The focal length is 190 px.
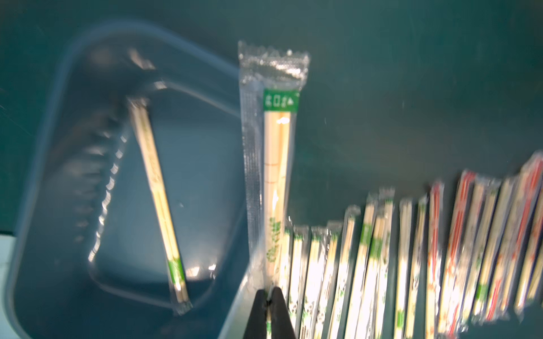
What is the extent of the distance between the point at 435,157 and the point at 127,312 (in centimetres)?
40.8

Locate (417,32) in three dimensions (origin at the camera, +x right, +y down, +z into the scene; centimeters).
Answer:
(17.1, -15.4, 21.9)

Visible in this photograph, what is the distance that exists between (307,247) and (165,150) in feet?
0.642

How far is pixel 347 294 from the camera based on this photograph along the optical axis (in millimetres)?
261

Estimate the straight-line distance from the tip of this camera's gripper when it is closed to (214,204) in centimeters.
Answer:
13.4

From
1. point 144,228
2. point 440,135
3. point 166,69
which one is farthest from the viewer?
point 440,135

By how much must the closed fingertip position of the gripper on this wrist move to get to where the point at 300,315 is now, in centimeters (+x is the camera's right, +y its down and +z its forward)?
(4.3, 12.6, 16.0)

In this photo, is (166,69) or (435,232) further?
(435,232)

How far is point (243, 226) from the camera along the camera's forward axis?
22.3 centimetres

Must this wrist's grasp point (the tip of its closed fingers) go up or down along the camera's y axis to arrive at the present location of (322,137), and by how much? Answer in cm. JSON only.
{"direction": "up", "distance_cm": 9.2}

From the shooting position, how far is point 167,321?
0.214 metres

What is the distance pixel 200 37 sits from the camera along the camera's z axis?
0.186m

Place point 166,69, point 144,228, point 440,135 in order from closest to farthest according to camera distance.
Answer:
1. point 166,69
2. point 144,228
3. point 440,135

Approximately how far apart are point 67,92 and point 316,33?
0.220 meters

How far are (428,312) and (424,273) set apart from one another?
0.200 feet

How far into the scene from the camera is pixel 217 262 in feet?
0.736

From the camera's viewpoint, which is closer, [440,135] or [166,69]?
[166,69]

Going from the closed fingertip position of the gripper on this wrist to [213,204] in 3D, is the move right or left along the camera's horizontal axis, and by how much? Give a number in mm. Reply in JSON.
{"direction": "left", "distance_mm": 62}

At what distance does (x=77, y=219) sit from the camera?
176 millimetres

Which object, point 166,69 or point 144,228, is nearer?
point 166,69

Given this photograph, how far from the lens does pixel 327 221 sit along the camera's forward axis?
0.239 m

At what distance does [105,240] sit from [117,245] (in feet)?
0.041

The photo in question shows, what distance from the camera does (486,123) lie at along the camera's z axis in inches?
9.89

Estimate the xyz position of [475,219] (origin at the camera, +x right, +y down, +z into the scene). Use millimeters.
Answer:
(295, 59, 270)

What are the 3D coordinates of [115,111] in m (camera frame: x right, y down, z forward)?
(-0.140, -0.055, 0.173)

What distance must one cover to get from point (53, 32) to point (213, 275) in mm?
269

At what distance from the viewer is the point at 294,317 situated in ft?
0.829
